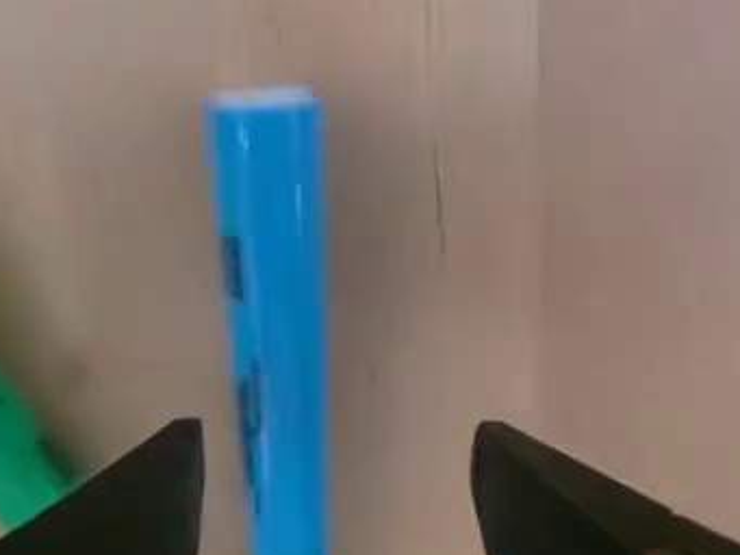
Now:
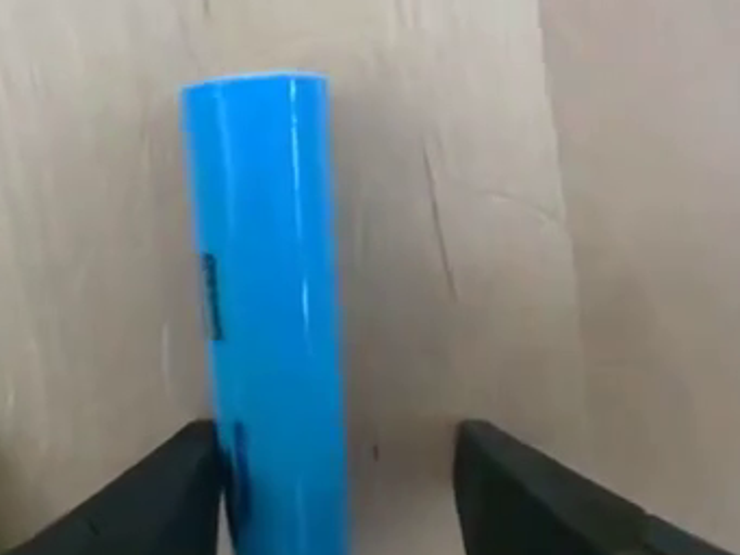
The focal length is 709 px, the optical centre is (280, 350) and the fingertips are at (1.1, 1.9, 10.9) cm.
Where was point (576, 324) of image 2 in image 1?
[539, 294]
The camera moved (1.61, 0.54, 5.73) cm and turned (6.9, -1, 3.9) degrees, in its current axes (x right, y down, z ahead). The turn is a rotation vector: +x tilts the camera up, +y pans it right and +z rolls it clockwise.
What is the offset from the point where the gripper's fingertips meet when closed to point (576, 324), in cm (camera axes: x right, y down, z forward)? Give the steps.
Match in image 1: (539, 294)
Lens distortion: small
Corrected for the turn = (539, 294) rotated by (-6.9, 1, -3.9) degrees = (551, 361)
Disparity in y = 361 − 324 = 37 px
Pixels from centre = 361 − 350 = 11 px
Depth = (focal length × move down − pixels from centre × move ahead) ÷ disparity = (709 × 0.54 − 11 × 5.73) ÷ 37 = (382.86 − 63.03) ÷ 37 = 319.83 ÷ 37 = 8.6 cm
Right of the camera = (x − centre x) × depth ÷ focal length = (576 − 280) × 8.6 ÷ 709 = 3.6 cm
Down from the camera = (y − centre y) × depth ÷ focal length = (324 − 350) × 8.6 ÷ 709 = -0.3 cm
From the fingertips = (right, down, depth) − fingertips = (3.6, -0.3, 8.6) − (1.1, 1.9, 10.9) = (2.5, -2.2, -2.3) cm
If I closed now, would that point be between the fingertips? no
